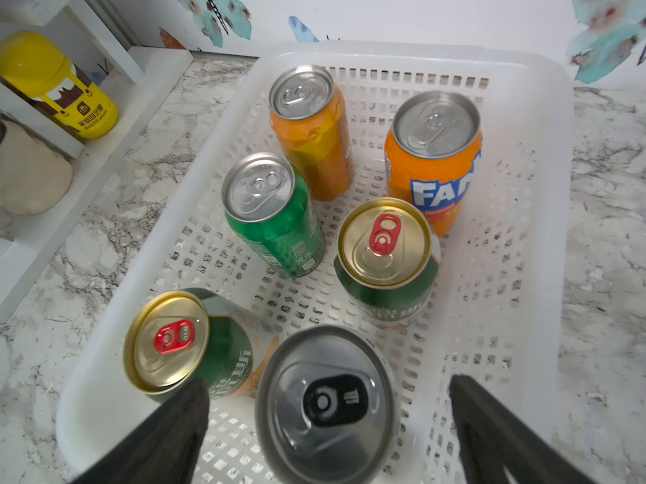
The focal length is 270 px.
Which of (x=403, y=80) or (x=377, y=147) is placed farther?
(x=377, y=147)

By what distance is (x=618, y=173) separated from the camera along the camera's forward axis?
26.1 cm

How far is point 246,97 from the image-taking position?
0.809ft

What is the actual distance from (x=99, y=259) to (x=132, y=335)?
0.852ft

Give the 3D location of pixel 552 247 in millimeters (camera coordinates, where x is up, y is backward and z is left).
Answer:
(-3, -149, -126)

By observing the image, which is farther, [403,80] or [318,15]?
[318,15]

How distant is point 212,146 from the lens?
0.23 meters

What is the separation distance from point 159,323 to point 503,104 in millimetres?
293

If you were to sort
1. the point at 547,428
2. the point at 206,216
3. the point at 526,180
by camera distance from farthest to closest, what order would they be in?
1. the point at 206,216
2. the point at 526,180
3. the point at 547,428

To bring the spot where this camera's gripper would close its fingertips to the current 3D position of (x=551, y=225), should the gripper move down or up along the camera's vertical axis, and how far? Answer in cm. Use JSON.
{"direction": "up", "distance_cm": 5.9}

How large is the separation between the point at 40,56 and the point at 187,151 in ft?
0.61

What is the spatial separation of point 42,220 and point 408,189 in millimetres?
484

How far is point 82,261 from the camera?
1.151ft

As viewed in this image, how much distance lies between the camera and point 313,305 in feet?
0.88

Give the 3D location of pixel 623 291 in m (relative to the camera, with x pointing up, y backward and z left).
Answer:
(-0.038, -0.224, -0.249)

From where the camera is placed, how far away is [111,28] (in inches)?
20.06

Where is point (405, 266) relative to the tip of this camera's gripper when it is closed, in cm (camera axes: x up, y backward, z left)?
(3.8, -5.1, -4.4)

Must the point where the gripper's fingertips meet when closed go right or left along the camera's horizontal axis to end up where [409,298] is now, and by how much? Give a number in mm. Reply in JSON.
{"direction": "right", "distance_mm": 47}

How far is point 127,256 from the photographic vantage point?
1.114ft

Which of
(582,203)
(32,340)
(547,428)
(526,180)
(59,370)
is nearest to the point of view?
(547,428)

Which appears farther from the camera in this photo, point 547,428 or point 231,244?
point 231,244

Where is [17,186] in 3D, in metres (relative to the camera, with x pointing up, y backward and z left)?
(0.065, -0.338, 0.382)

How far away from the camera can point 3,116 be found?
1.119 feet

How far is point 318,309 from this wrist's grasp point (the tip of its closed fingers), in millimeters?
169

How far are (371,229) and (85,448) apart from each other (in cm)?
20.6

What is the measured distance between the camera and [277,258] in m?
0.22

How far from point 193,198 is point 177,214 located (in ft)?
0.06
